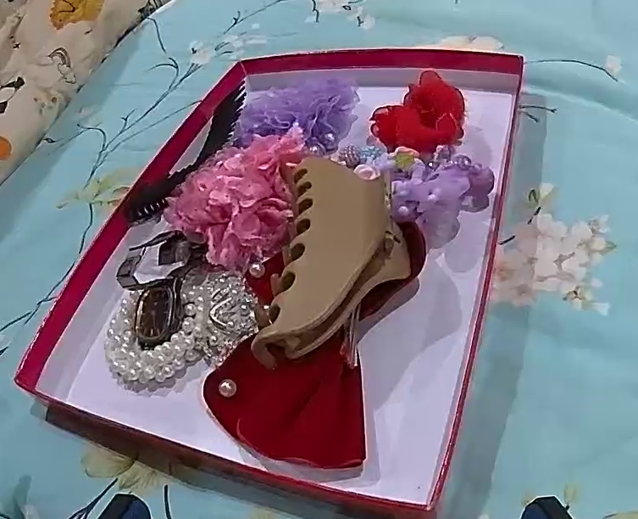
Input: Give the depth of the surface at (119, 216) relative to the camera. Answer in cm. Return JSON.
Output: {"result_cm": 29.4}
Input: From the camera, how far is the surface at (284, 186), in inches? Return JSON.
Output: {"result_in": 10.7}
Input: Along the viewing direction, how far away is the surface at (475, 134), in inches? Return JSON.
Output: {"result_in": 11.8}
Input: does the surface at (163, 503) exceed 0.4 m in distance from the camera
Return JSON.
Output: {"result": false}
